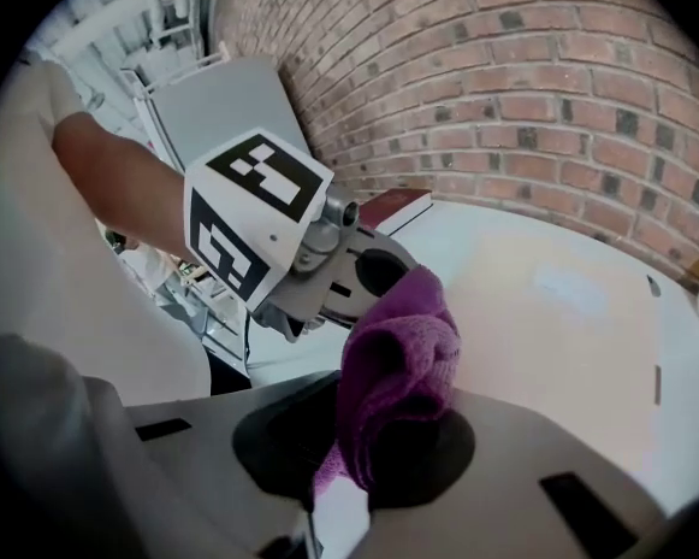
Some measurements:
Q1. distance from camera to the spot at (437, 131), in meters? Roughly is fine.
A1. Estimated at 0.35 m.

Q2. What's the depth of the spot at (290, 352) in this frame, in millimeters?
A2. It's roughly 269 mm from the lens.

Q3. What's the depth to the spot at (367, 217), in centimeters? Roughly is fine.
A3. About 43 cm.

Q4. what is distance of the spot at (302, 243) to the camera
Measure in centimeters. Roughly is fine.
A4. Around 10 cm.

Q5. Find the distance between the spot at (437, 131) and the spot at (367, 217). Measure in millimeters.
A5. They're about 289 mm apart.

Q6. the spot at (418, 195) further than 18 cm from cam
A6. yep

